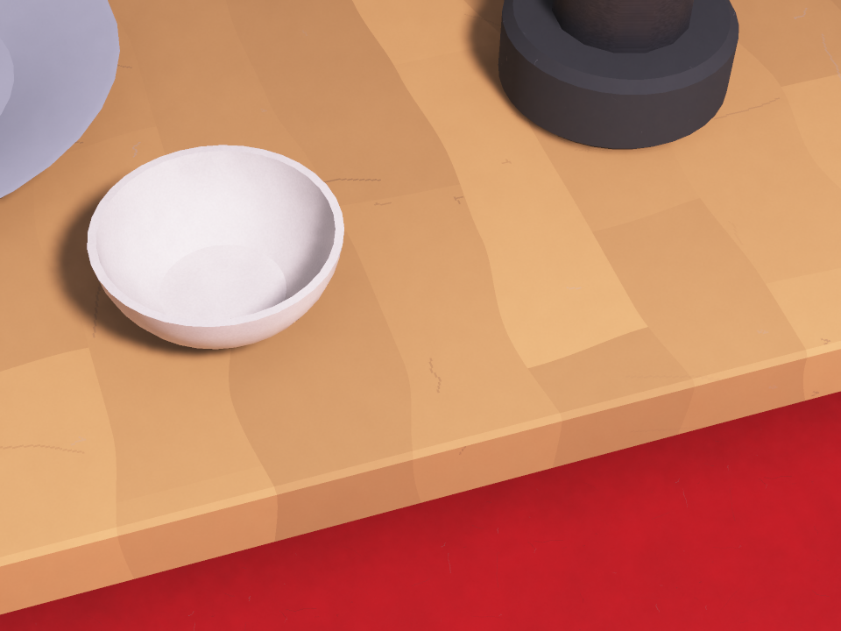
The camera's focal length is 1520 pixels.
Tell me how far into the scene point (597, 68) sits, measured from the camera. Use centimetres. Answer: Point (597, 68) sits about 57.5 centimeters away.
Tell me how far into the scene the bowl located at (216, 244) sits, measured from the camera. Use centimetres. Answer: The bowl located at (216, 244) sits about 55.2 centimeters away.
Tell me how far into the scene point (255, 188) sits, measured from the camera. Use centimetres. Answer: Point (255, 188) sits about 54.9 centimeters away.
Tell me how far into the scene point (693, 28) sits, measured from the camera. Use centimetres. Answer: Point (693, 28) sits about 59.2 centimeters away.
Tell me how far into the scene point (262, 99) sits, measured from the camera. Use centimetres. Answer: Point (262, 99) sits about 61.3 centimeters away.
